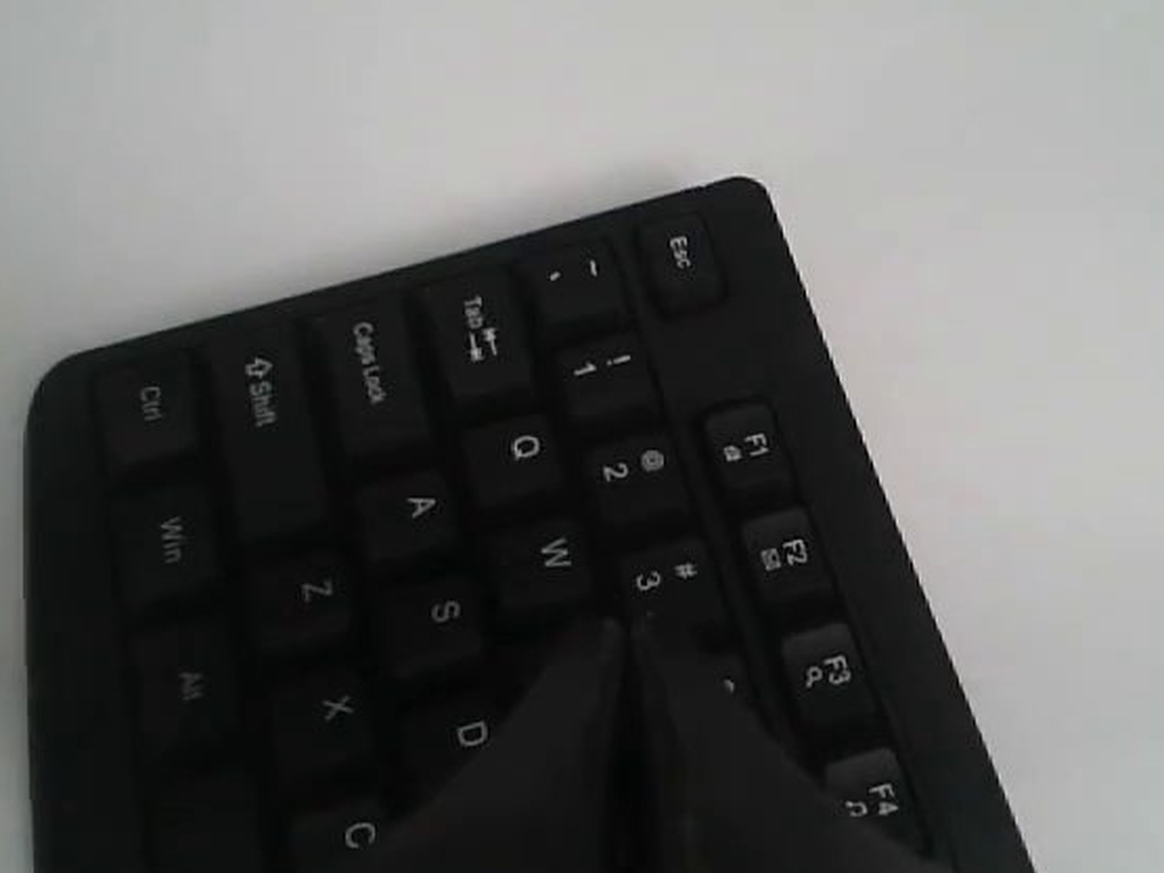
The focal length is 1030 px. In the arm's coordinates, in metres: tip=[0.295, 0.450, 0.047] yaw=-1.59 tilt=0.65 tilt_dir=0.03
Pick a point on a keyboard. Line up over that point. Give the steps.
Keyboard: pixel (323, 509)
Where the gripper would land: (626, 754)
Offset right in the picture: about -0.050 m
Offset up in the picture: about 0.038 m
Picture right, in the arm's axes = (cos(yaw), sin(yaw)) = (cos(-1.59), sin(-1.59)) = (-0.019, -1.000)
Picture up, in the arm's axes = (-sin(yaw), cos(yaw)) = (1.000, -0.019)
Move = offset right * picture right + offset up * picture up = -0.050 * (-0.019, -1.000) + 0.038 * (1.000, -0.019) = (0.039, 0.049) m
New position = tip + move = (0.295, 0.450) + (0.039, 0.049) = (0.334, 0.499) m
Length of the move = sqrt(0.039^2 + 0.049^2) = 0.063 m
Lined up already (within 0.02 m)? 0.063 >= 0.02, so no
